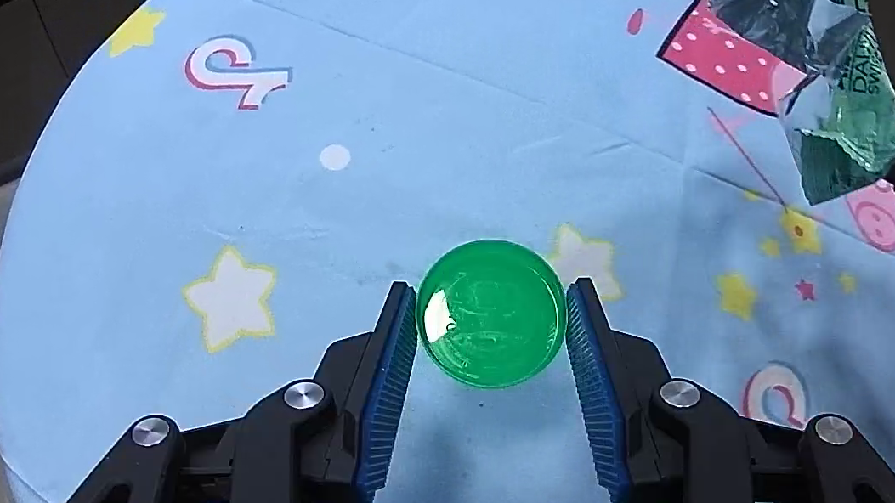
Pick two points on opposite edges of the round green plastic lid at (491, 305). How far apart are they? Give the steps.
True size ≈ 3.6 cm
Edges: (491, 240), (491, 387)
Size in the image = 387 − 240 = 147 px
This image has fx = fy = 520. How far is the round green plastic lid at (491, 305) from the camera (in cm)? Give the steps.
Depth = focal length × true size / size in the image = 520 × 3.6 / 147 = 12.7 cm
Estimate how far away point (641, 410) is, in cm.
7.4
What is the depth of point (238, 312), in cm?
16.8
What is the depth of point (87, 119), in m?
0.193
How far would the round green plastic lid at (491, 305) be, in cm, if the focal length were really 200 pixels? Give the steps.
Depth = focal length × true size / size in the image = 200 × 3.6 / 147 = 4.9 cm
